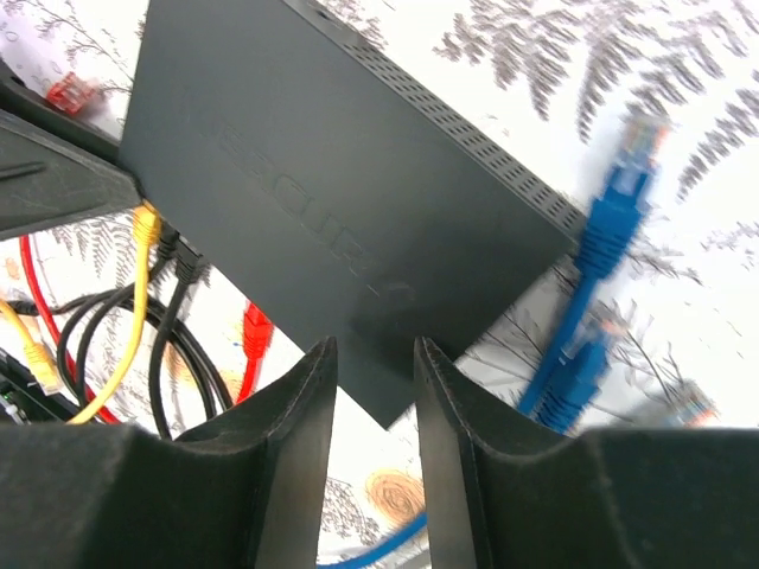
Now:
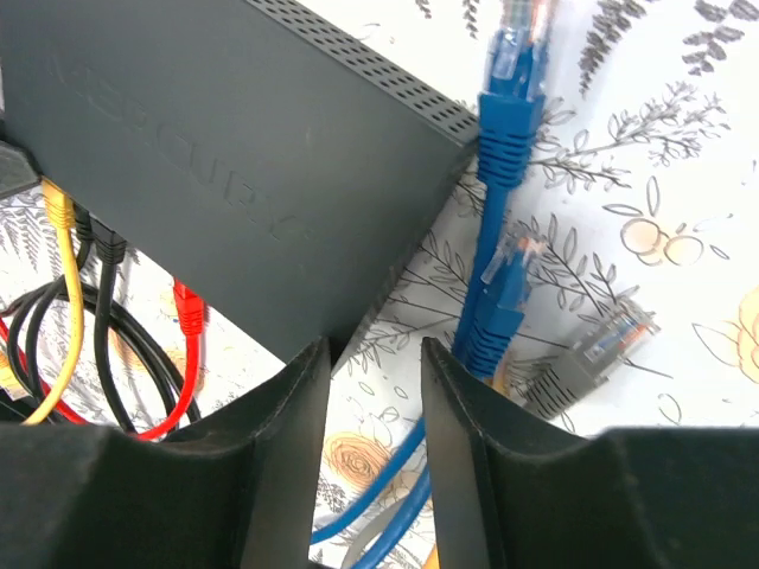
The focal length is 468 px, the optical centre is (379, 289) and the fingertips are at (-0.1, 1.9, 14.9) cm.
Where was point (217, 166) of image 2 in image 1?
[329, 220]
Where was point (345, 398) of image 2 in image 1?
[399, 439]
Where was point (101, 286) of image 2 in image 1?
[170, 302]
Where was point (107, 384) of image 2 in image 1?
[155, 397]
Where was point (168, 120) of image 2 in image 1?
[288, 171]
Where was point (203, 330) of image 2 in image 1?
[263, 355]
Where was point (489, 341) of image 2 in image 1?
[563, 409]
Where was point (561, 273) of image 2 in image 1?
[634, 354]
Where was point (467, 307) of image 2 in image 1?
[541, 373]
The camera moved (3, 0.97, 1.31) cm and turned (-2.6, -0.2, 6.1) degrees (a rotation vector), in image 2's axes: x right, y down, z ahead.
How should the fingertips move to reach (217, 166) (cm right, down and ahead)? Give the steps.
Same point in image 1: (329, 220)
Lens distortion: small
Corrected for the turn = (329, 220) rotated by (2.6, 0.2, -6.1) degrees = (322, 204)
Parallax in x = 322 − 217 = 105 px
Pixels from centre = 322 − 379 = -57 px
Depth = (focal length × move right − pixels from centre × move ahead) ÷ parallax = (468 × 3 − (-57) × 1.31) ÷ 105 = (1404 − (-74.67)) ÷ 105 = 1478.67 ÷ 105 = 14.1 cm
Right of the camera = (x − centre x) × depth ÷ focal length = (217 − 379) × 14.1 ÷ 468 = -4.9 cm
Down from the camera = (y − centre y) × depth ÷ focal length = (166 − 289) × 14.1 ÷ 468 = -3.7 cm
From the fingertips = (right, down, depth) − fingertips = (-4.9, -3.7, 14.1) − (-0.1, 1.9, 14.9) = (-4.8, -5.6, -0.8) cm
Is that point where the fingertips would close? no
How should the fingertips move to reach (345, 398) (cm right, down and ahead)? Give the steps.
Same point in image 1: (399, 439)
Lens distortion: small
Corrected for the turn = (399, 439) rotated by (2.6, 0.2, -6.1) degrees = (415, 413)
Parallax in x = 415 − 345 = 70 px
Pixels from centre = 415 − 379 = 36 px
Depth = (focal length × move right − pixels from centre × move ahead) ÷ parallax = (468 × 3 − 36 × 1.31) ÷ 70 = (1404 − 47.16) ÷ 70 = 1356.84 ÷ 70 = 19.4 cm
Right of the camera = (x − centre x) × depth ÷ focal length = (345 − 379) × 19.4 ÷ 468 = -1.4 cm
Down from the camera = (y − centre y) × depth ÷ focal length = (398 − 289) × 19.4 ÷ 468 = 4.5 cm
From the fingertips = (right, down, depth) − fingertips = (-1.4, 4.5, 19.4) − (-0.1, 1.9, 14.9) = (-1.3, 2.6, 4.5) cm
Is that point where the fingertips would close? no
